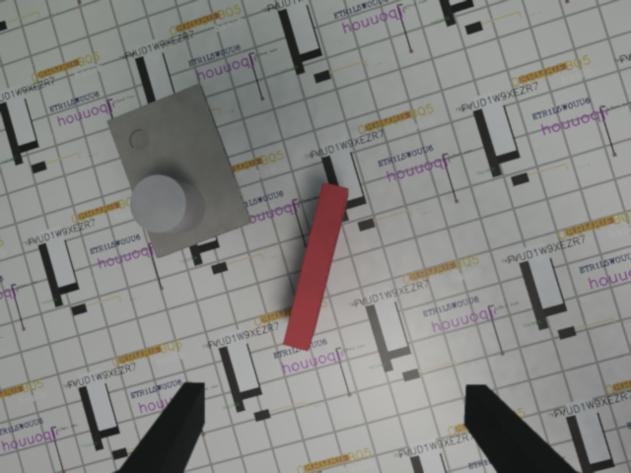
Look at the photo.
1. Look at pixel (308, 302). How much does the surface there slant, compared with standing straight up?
90 deg
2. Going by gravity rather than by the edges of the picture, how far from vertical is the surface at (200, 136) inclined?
90 deg
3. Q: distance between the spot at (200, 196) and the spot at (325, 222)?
15.2 cm
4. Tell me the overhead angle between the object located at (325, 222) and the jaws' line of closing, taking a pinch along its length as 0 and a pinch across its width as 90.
77 deg
